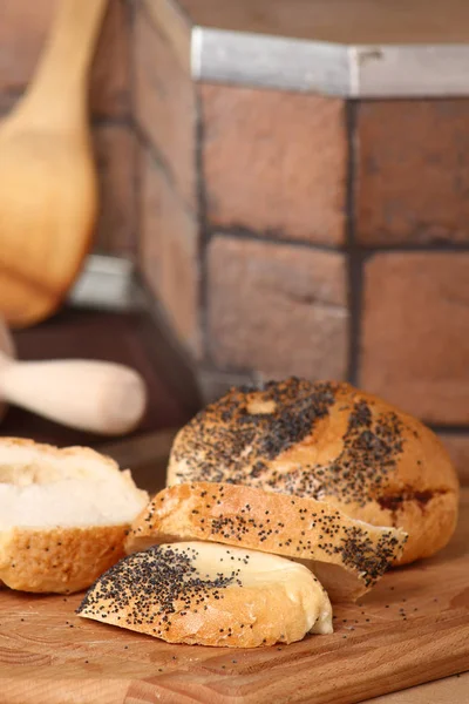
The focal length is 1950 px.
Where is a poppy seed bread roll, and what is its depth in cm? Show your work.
Location: (327, 455)
Endpoints: (191, 420), (456, 491)
Size in the image = sqrt((456 - 191)^2 + (491 - 420)^2) = 274 px
Actual size: about 10.2 cm
Distance from the camera = focal length * actual size / size in the image = 1950 * 10.2 / 274 = 72.6 cm
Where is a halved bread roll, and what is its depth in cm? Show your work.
Location: (273, 532)
Endpoints: (149, 506), (398, 555)
Size in the image = sqrt((398 - 149)^2 + (555 - 506)^2) = 254 px
Actual size: about 8.8 cm
Distance from the camera = focal length * actual size / size in the image = 1950 * 8.8 / 254 = 67.6 cm
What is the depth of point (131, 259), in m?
1.020
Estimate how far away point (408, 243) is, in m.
0.811
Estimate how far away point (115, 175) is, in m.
1.008
